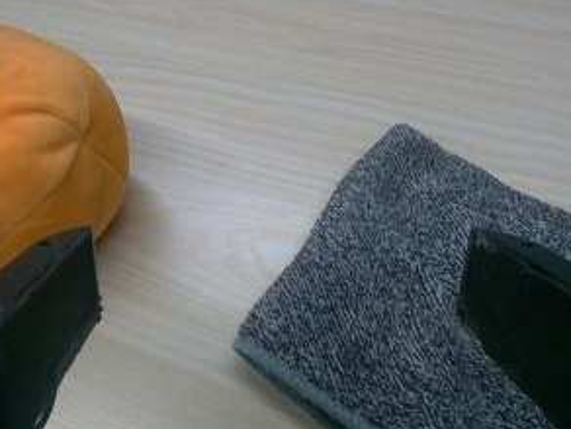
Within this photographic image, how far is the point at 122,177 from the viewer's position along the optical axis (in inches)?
7.29

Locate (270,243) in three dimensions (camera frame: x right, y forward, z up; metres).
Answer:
(-0.008, 0.219, -0.015)

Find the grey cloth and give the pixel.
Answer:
(448,306)

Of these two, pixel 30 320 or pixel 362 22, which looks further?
pixel 362 22

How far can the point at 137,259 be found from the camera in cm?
21.3

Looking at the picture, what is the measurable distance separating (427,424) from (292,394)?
52 millimetres

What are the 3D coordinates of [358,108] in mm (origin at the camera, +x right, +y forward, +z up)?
(45, 270, 66)

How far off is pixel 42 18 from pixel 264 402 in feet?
1.105

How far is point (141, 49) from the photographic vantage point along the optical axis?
0.993ft

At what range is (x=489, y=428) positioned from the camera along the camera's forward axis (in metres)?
0.160

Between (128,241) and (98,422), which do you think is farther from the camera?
(128,241)

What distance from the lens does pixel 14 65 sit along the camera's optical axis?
150 millimetres

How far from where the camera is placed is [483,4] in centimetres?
32.6

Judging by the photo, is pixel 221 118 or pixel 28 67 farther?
pixel 221 118

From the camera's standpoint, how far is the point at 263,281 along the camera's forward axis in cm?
20.8

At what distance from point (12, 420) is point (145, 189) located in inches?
7.35

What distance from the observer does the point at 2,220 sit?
143 millimetres

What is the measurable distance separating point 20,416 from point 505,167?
0.253 metres
